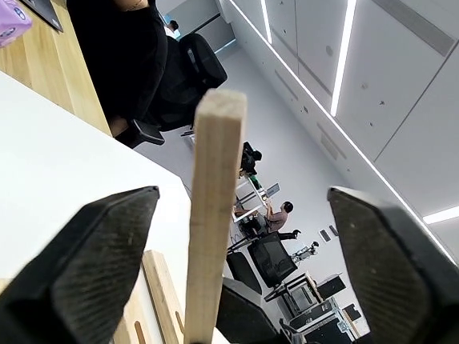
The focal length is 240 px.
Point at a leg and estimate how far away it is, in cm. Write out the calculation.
Pixel: (214, 200)
Endpoints: (191, 215), (232, 219)
Apparent size = sqrt((232 - 191)^2 + (219 - 215)^2) = 41 px
Actual size: about 1.3 cm
Depth = focal length * actual size / apparent size = 240 * 1.3 / 41 = 7.6 cm
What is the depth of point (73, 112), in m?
0.474
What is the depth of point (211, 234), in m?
0.077
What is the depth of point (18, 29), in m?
0.373
